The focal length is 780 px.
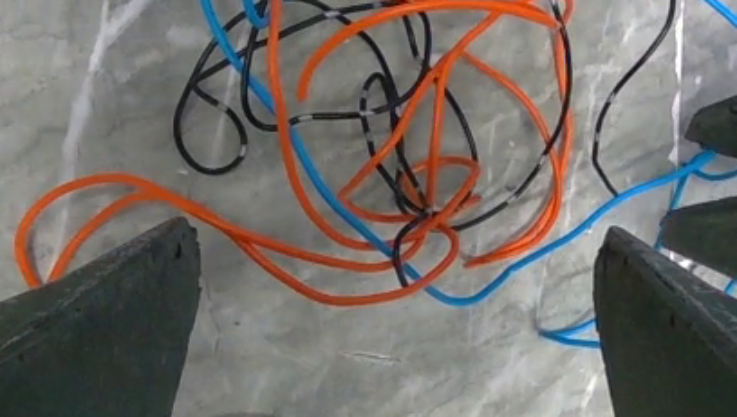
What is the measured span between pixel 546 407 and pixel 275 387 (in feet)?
0.290

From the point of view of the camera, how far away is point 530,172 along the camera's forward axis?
218mm

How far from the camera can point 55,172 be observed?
0.172 m

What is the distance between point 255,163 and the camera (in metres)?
0.188

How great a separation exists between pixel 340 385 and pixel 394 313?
0.024 m

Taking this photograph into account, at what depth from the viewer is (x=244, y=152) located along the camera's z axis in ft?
0.610

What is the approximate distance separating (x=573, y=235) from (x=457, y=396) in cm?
5.8

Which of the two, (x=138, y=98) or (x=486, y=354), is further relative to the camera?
(x=486, y=354)

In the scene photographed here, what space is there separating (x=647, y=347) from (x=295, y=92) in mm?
107

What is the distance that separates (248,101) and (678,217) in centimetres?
11.2

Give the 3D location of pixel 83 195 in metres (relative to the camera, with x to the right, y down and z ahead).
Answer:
(-0.062, -0.003, 0.176)

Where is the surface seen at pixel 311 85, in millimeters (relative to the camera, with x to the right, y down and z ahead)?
(-13, -30, 188)

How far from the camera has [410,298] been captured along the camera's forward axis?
0.214 m

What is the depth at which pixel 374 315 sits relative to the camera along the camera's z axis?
211mm

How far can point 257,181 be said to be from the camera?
0.190 metres

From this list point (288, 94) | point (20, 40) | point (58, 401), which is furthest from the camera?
point (288, 94)

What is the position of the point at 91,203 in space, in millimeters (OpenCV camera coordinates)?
(-61, -2, 177)

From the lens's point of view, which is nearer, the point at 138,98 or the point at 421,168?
the point at 138,98

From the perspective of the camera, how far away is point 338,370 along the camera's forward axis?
212mm

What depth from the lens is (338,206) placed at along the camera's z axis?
19.2 cm

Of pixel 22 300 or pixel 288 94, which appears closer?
pixel 22 300

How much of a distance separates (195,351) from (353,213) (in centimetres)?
5.0

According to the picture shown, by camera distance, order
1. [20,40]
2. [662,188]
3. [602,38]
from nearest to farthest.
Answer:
[20,40] → [602,38] → [662,188]
